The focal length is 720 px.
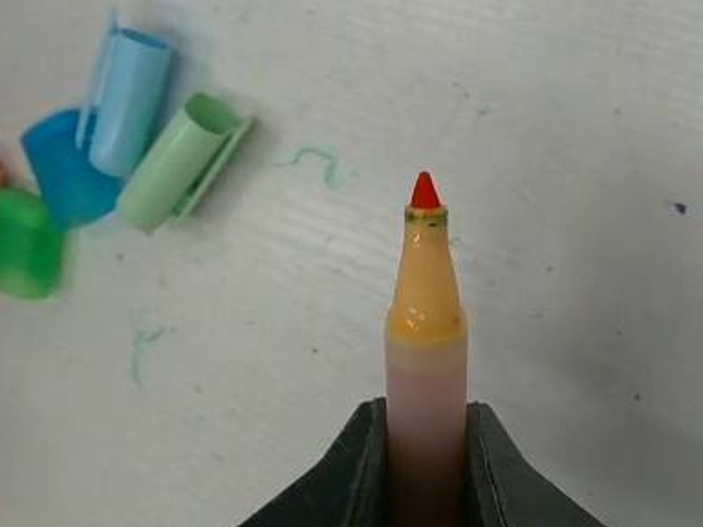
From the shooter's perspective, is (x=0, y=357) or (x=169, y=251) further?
(x=0, y=357)

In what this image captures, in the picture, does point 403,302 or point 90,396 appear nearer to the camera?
point 403,302

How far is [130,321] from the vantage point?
24.5 cm

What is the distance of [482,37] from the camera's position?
17.9cm

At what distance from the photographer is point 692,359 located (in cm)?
16.5

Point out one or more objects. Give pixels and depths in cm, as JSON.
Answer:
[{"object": "bare-tipped marker", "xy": [425, 383], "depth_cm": 11.5}]

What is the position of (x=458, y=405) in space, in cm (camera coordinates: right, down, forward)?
(1.8, 2.4, 11.8)

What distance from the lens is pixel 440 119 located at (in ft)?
0.61

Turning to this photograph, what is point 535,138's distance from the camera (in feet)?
0.58

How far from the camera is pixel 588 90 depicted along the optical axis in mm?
168

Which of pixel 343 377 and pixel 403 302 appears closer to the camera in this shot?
pixel 403 302

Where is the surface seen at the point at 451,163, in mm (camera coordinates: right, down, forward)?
(26, -26, 187)

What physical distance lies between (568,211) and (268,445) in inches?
4.64

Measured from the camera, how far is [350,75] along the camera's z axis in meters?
0.20

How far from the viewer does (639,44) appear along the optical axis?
0.531 feet

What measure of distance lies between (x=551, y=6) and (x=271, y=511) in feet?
0.44

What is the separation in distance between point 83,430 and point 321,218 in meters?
0.12

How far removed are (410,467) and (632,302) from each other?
82 millimetres
